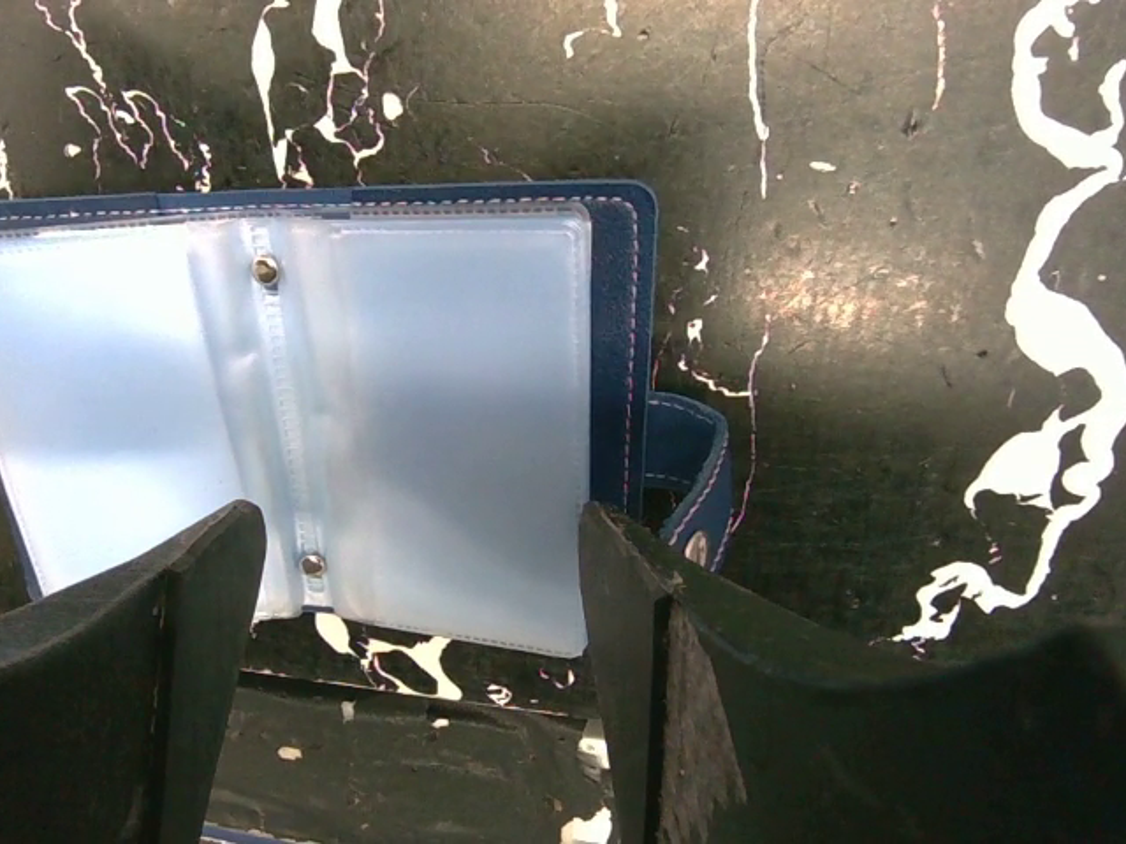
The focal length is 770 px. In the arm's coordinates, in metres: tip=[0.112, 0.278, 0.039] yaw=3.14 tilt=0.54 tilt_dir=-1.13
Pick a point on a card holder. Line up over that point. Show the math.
Card holder: at (336, 361)
Where the gripper would land: (433, 488)
Offset right in the picture ~ -0.021 m
Offset up in the picture ~ 0.026 m
Picture right, in the arm's axes = (cos(yaw), sin(yaw)) = (cos(3.14), sin(3.14)) = (-1.000, 0.002)
Picture up, in the arm's axes = (-sin(yaw), cos(yaw)) = (-0.002, -1.000)
Move = offset right * picture right + offset up * picture up = -0.021 * (-1.000, 0.002) + 0.026 * (-0.002, -1.000) = (0.021, -0.026) m
New position = tip + move = (0.112, 0.278) + (0.021, -0.026) = (0.133, 0.252) m
Length of the move = sqrt(0.021**2 + (-0.026)**2) = 0.033 m
Lined up before the move (within 0.02 m)? 0.033 >= 0.02, so no
